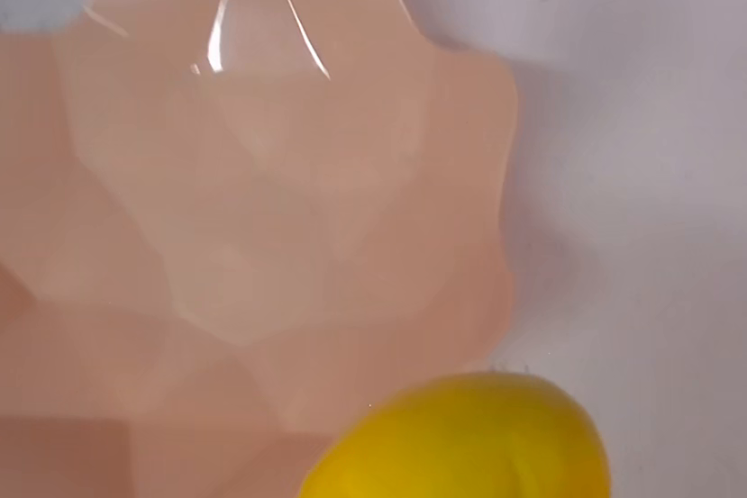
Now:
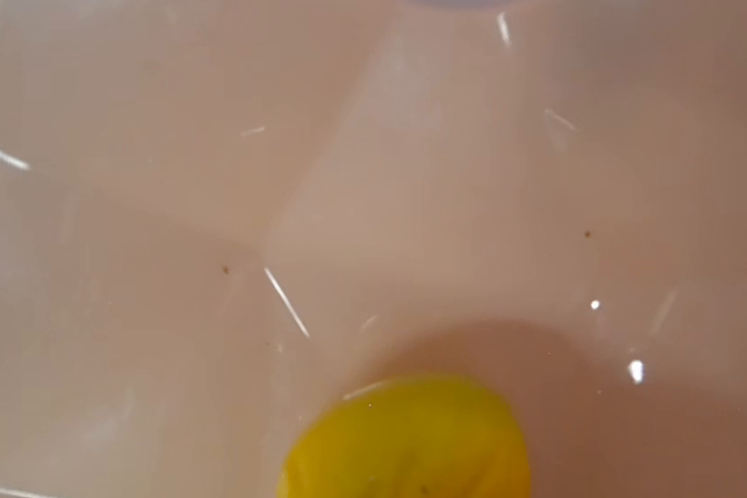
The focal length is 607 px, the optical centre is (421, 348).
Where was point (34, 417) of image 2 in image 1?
[102, 130]
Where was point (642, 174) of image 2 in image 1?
[329, 21]
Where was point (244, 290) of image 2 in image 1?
[188, 85]
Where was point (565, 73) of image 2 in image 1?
out of view
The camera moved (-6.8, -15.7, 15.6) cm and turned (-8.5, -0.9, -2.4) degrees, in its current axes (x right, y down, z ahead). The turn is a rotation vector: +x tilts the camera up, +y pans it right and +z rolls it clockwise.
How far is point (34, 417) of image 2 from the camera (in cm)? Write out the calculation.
Same point in image 1: (102, 130)
Lens distortion: small, but non-square pixels can throw off triangulation
Estimated depth ≈ 11.5 cm
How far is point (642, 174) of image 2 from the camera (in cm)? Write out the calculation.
Same point in image 1: (329, 21)
Lens distortion: small, but non-square pixels can throw off triangulation
Estimated depth ≈ 10.1 cm
